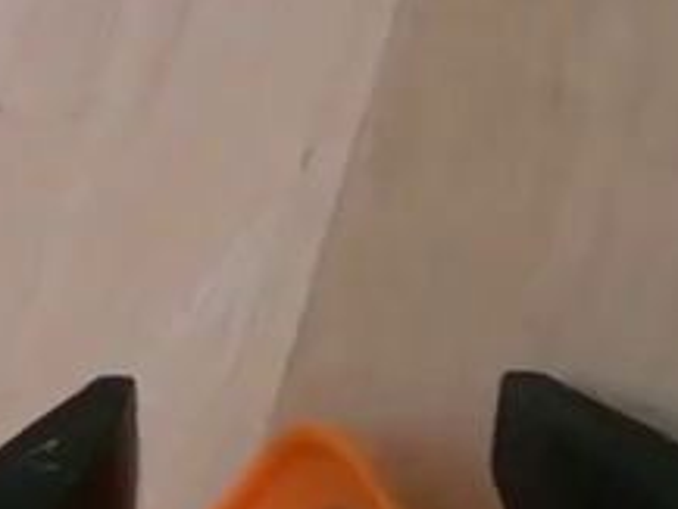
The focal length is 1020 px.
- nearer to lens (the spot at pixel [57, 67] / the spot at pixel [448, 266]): the spot at pixel [448, 266]
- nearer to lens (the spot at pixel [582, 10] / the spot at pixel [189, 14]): the spot at pixel [582, 10]
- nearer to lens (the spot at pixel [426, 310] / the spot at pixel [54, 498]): the spot at pixel [54, 498]
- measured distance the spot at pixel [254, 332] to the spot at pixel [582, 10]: 0.053m
